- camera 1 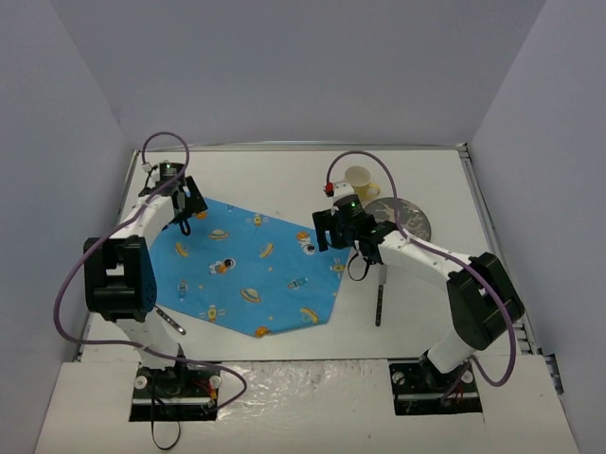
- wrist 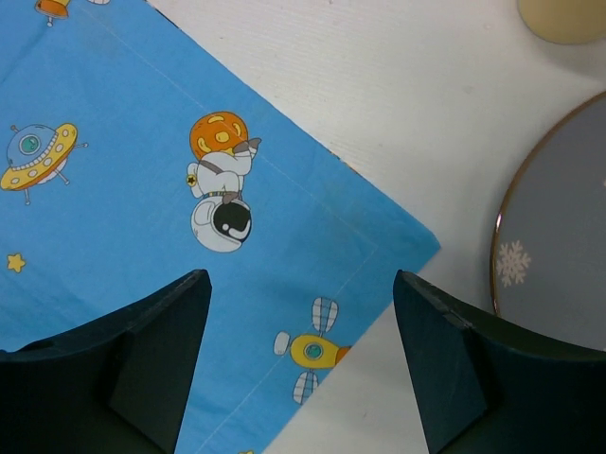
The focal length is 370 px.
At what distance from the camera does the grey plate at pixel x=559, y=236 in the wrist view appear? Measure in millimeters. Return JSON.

{"value_mm": 205}

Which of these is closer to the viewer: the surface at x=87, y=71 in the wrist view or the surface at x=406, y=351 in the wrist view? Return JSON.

{"value": "surface at x=406, y=351 in the wrist view"}

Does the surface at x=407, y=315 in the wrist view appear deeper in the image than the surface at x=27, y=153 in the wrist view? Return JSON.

{"value": false}

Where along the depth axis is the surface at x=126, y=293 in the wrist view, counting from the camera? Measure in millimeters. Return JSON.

{"value_mm": 237}

